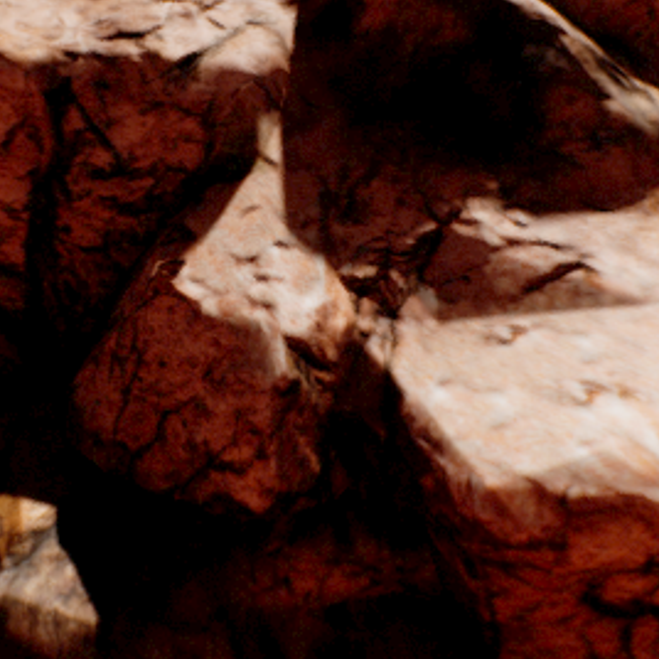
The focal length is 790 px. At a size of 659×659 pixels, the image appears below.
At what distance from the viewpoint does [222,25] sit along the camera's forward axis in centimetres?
1719

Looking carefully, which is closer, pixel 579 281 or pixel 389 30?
pixel 579 281

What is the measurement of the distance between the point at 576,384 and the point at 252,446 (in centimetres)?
535

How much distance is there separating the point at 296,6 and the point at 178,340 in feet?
31.9

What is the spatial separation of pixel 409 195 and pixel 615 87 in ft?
18.9

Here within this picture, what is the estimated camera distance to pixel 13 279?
55.1 feet

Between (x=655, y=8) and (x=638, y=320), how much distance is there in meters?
10.6

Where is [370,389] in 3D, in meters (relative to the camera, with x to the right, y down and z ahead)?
(0.63, 0.96, 14.61)

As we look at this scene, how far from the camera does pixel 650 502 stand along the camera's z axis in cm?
1197

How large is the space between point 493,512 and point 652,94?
12.0 metres

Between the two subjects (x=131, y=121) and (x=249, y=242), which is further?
(x=131, y=121)

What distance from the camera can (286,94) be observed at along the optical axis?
56.8 feet

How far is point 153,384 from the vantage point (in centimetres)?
1413

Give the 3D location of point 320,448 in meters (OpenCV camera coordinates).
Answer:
(-0.24, 1.93, 14.07)

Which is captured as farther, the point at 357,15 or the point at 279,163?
the point at 357,15

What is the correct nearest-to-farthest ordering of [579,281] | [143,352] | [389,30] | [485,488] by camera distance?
[485,488] < [143,352] < [579,281] < [389,30]

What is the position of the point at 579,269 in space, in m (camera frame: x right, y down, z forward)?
(4.64, -1.28, 15.74)

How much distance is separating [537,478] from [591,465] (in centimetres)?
78

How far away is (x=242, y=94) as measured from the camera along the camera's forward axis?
16.0 meters

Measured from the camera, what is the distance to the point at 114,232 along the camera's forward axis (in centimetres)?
1613

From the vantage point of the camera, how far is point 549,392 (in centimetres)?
1360

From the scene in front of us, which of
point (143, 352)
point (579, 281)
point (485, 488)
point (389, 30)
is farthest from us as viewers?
point (389, 30)

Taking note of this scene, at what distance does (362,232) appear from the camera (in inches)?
631
